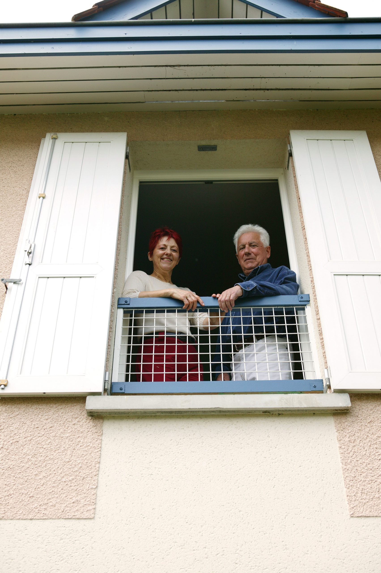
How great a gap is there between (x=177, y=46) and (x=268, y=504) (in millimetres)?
2953

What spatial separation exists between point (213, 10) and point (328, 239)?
2405mm

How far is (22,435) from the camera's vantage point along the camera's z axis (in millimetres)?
2416

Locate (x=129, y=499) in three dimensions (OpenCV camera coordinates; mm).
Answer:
(-298, 1041, 2229)

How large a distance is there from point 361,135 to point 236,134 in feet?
3.16

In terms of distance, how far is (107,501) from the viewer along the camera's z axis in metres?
2.22

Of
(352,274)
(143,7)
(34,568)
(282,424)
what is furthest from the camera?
(143,7)

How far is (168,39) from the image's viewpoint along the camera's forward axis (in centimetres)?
320

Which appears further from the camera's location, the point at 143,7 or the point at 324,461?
the point at 143,7

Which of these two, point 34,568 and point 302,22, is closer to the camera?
point 34,568

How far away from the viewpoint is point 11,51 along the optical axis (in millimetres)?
3172

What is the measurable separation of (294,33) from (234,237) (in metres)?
1.60

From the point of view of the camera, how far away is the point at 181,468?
2311 mm

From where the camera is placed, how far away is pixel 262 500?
7.27 feet

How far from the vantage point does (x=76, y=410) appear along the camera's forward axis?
249 centimetres

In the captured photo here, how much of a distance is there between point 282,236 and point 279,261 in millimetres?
333

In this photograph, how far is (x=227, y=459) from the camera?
2.33 metres

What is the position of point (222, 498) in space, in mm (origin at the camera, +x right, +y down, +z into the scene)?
(155, 1036, 2225)

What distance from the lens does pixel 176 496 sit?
223cm

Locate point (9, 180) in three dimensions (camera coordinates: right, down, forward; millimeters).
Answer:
(-1353, -793, 3396)

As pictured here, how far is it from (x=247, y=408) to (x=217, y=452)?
269 millimetres

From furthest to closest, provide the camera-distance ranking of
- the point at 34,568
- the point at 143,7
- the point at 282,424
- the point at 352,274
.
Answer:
the point at 143,7
the point at 352,274
the point at 282,424
the point at 34,568

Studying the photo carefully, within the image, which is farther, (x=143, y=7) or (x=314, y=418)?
(x=143, y=7)
